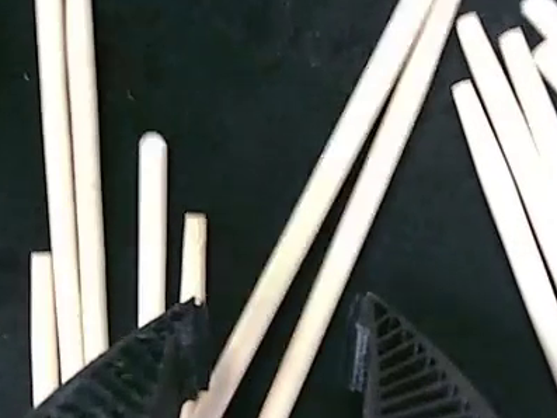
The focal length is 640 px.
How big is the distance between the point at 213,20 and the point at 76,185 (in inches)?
1.89

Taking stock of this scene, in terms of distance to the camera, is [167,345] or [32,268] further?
[32,268]

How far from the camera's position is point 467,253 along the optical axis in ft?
0.448

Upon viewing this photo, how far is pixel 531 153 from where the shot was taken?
0.134m

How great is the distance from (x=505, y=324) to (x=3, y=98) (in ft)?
0.399

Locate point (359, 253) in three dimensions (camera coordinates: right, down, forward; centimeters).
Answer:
(1.8, 1.0, 13.9)

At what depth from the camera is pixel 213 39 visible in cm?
13.9

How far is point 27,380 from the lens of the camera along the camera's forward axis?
0.486 feet

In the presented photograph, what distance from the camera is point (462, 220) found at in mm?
136

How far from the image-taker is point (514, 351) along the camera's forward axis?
0.447ft

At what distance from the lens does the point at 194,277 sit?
0.464ft

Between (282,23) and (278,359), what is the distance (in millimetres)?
73

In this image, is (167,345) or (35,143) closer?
(167,345)

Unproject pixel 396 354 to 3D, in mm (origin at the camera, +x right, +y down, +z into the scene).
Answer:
(21, 26, 113)

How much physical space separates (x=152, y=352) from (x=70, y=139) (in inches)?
2.30

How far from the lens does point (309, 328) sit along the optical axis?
0.139 meters

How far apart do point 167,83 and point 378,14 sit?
47 millimetres

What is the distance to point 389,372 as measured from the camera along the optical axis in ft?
0.358

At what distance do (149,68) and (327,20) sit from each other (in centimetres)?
4.0

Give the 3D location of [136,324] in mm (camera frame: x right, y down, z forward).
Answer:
(-33, 27, 145)
